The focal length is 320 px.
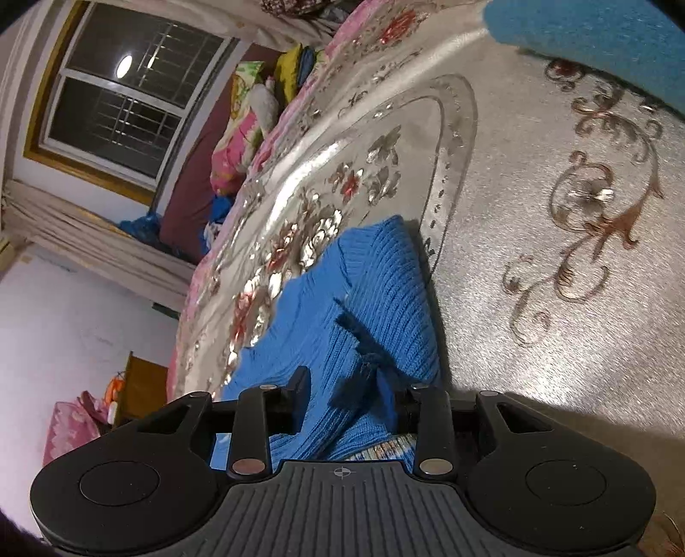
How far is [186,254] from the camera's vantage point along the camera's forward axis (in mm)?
2228

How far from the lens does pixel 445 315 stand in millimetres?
154

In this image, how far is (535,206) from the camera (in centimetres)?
12.6

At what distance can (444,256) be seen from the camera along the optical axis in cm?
17.0

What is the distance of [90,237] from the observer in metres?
1.87

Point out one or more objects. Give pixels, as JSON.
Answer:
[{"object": "window", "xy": [120, 94]}]

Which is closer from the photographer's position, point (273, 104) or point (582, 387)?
point (582, 387)

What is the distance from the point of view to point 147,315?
2.22 metres

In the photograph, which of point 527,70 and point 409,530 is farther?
point 527,70

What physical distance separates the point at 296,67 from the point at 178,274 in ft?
5.46

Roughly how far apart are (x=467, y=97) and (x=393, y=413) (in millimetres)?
230

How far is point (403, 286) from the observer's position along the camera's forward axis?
16.7cm

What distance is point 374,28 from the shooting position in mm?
492

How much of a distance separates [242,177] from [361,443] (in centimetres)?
167.2

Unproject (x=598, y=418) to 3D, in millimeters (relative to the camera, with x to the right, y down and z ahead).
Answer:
(88, 42, 78)

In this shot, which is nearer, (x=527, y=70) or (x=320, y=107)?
(x=527, y=70)

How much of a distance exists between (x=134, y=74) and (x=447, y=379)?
105.67 inches

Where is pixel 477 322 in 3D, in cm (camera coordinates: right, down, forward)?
(6.1, 1.2, 13.7)
